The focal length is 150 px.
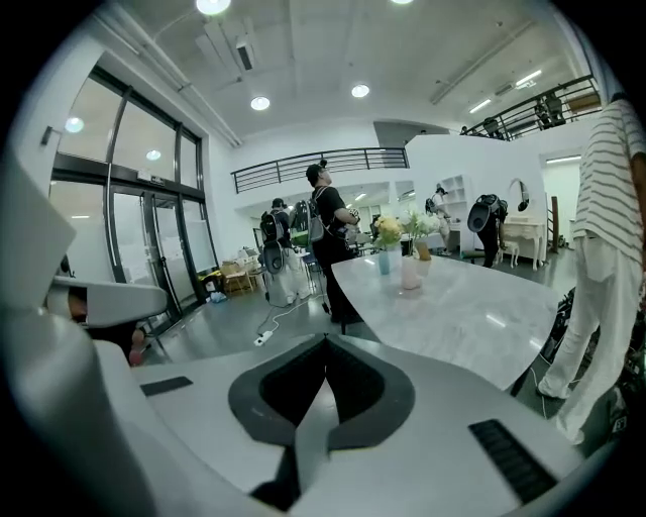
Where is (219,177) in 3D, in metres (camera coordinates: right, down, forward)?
(-3.143, -2.440, 3.590)

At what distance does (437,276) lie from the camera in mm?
599

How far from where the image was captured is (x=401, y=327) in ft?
1.176

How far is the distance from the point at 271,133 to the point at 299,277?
5.004 meters

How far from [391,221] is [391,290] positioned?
0.342m

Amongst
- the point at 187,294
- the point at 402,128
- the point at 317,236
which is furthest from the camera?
the point at 402,128

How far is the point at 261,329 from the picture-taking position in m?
1.761

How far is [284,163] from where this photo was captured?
14.436 feet

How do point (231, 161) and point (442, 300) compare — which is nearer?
point (442, 300)

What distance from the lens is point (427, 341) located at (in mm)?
286

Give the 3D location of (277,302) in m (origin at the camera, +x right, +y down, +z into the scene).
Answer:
(-0.835, 0.701, 2.434)

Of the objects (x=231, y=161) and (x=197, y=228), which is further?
(x=231, y=161)

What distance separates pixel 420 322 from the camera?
1.161 feet

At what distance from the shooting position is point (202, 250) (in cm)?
326.0

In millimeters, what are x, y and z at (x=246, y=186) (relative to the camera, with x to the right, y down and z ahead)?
(-2692, -2494, 4478)

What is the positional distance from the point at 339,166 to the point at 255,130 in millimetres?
3076

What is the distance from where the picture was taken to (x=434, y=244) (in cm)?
176.1

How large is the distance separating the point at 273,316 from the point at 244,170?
15.871ft

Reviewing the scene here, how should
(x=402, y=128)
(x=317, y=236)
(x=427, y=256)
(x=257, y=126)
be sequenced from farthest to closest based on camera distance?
(x=402, y=128), (x=257, y=126), (x=317, y=236), (x=427, y=256)

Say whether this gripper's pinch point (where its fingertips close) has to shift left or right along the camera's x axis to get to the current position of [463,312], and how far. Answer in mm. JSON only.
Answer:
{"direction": "right", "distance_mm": 390}

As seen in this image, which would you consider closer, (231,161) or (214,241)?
(214,241)

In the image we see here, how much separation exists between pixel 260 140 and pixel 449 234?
630.8cm

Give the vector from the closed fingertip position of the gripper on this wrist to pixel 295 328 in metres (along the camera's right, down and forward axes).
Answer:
(-0.369, 0.754, 1.591)

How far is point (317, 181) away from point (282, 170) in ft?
12.930

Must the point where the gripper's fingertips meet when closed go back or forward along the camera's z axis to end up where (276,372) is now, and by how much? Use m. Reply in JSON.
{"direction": "back", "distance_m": 0.050}

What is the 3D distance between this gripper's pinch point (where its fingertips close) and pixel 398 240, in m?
0.769

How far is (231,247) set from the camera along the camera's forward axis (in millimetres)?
4013
